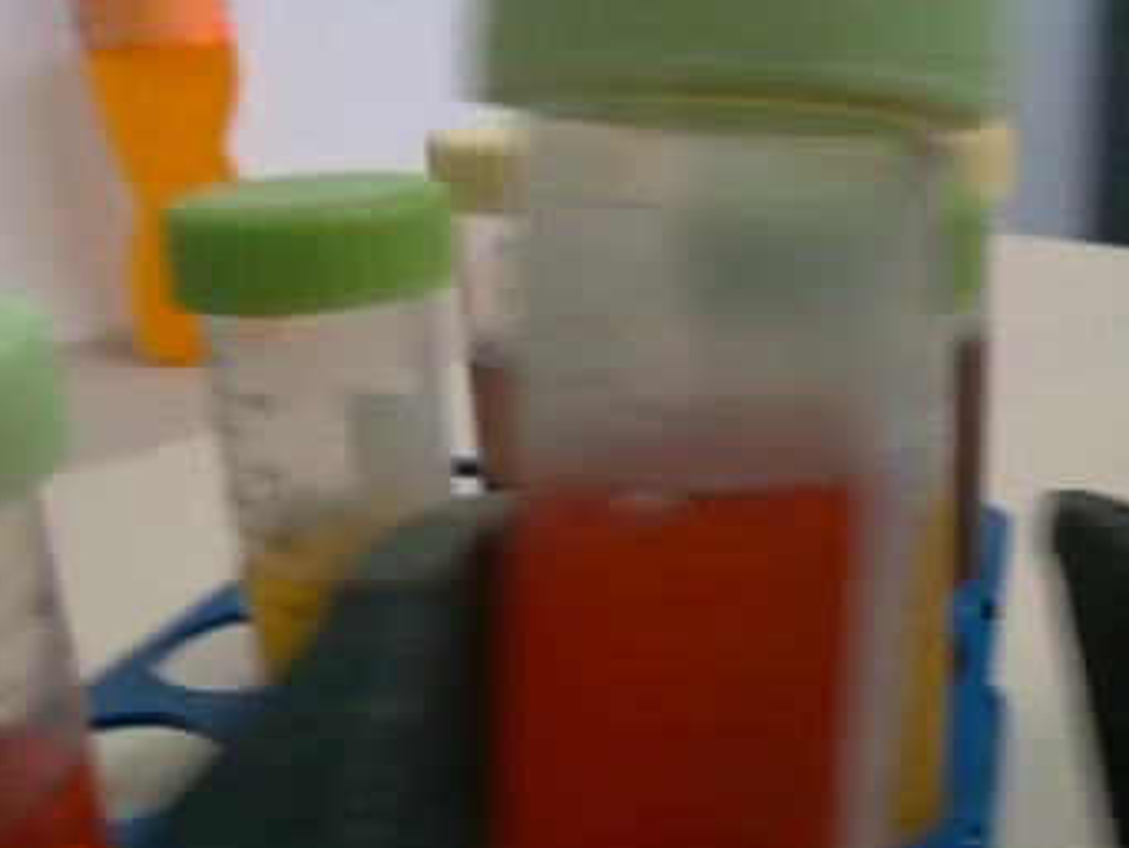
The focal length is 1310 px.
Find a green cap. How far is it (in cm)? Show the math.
Pixel: (336, 240)
Opposite edges: (169, 257), (452, 231)
Size in the image = sqrt((452 - 169)^2 + (257 - 231)^2) = 284 px
Physical size ≈ 3.3 cm
Depth = focal length * physical size / size in the image = 1310 * 3.3 / 284 = 15.2 cm
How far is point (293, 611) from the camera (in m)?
0.168
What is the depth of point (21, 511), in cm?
10.1
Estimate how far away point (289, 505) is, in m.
0.162
